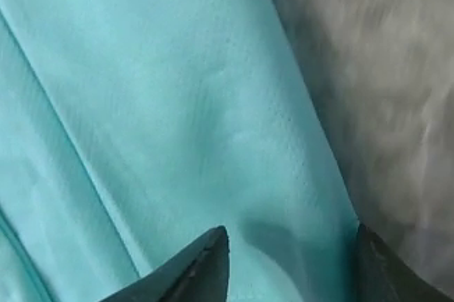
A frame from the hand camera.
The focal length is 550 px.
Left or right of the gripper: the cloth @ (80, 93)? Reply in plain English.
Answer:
To reach the cloth @ (80, 93), the hand has to go left.
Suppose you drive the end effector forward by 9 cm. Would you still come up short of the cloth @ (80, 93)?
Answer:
no
